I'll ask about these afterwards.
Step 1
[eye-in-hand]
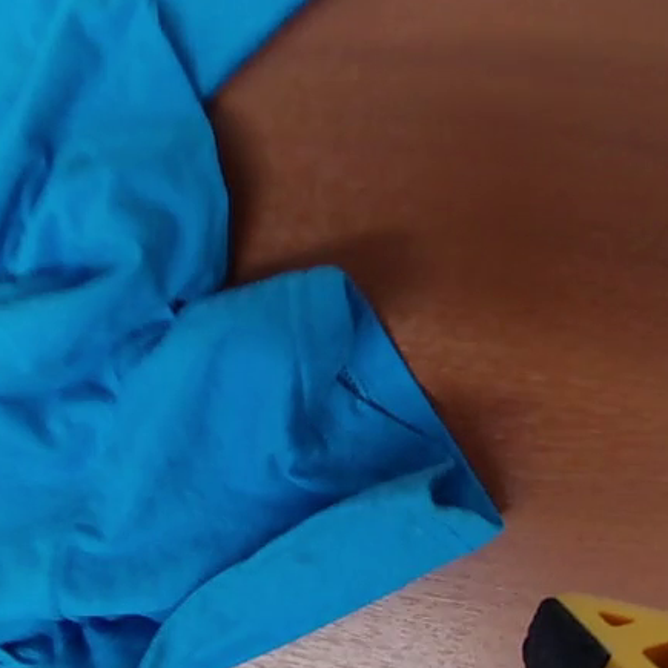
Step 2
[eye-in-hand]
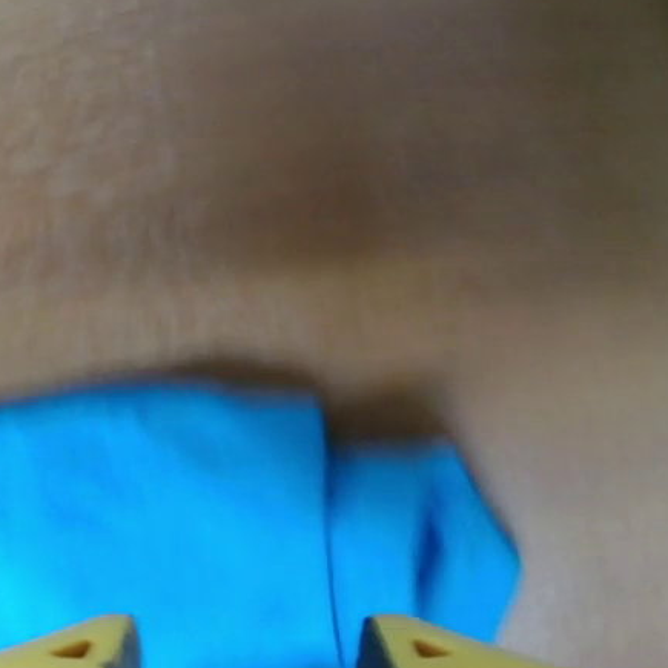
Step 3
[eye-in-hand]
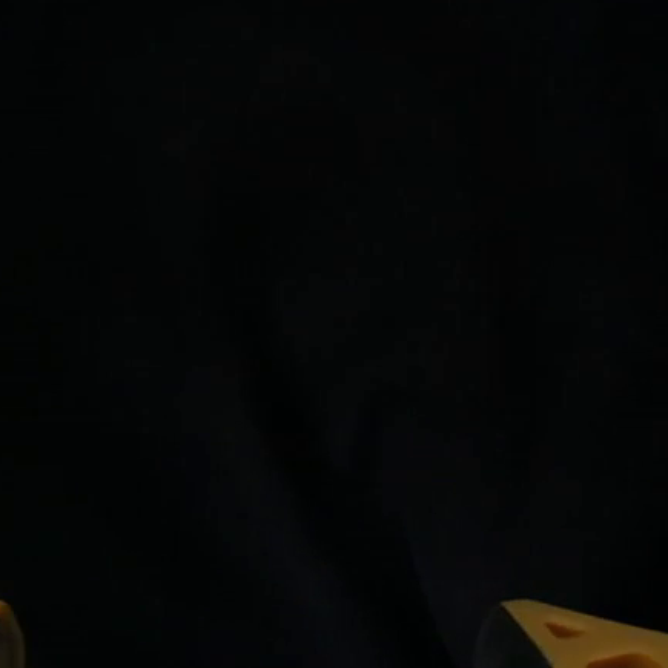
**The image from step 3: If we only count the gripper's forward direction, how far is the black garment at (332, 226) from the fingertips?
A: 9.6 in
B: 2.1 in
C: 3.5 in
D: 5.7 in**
C

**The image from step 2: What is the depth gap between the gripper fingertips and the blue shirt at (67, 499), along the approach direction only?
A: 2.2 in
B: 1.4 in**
A

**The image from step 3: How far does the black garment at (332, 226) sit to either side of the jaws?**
Right by 0.5 in.

